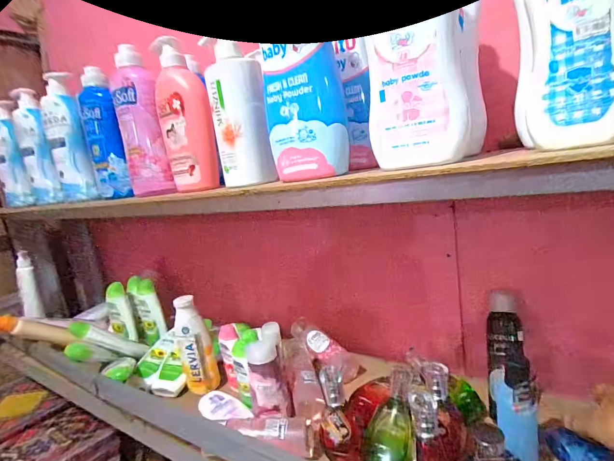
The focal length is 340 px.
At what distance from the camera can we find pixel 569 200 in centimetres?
50.4

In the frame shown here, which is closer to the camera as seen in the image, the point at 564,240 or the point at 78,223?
the point at 564,240

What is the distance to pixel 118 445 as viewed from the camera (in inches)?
32.52

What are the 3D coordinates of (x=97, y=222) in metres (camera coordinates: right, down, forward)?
(-0.742, -0.030, 1.205)

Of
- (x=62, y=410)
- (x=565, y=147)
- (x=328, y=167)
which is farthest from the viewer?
(x=62, y=410)

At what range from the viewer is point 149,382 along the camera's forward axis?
615mm

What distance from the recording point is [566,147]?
27.2 centimetres

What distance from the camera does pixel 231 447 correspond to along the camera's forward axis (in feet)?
1.333

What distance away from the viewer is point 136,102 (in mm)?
528

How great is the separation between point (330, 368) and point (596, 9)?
16.16 inches

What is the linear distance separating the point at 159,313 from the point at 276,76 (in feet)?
2.056

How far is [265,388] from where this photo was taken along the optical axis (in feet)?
1.669

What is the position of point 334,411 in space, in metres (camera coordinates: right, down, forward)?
(0.034, 0.221, 0.414)

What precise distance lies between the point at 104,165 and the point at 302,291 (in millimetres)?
459

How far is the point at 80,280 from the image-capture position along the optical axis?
1116 millimetres

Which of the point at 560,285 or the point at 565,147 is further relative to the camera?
the point at 560,285

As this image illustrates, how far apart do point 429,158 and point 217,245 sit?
1.995ft

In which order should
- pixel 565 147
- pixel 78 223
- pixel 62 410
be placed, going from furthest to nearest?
pixel 78 223
pixel 62 410
pixel 565 147

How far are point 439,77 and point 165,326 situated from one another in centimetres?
74.0

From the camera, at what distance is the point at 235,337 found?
58.7 cm

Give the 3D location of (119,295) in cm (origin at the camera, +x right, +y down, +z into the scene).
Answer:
(-44.1, 15.3, 80.2)

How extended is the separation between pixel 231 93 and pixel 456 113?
0.857 ft

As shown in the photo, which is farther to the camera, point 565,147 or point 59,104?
point 59,104
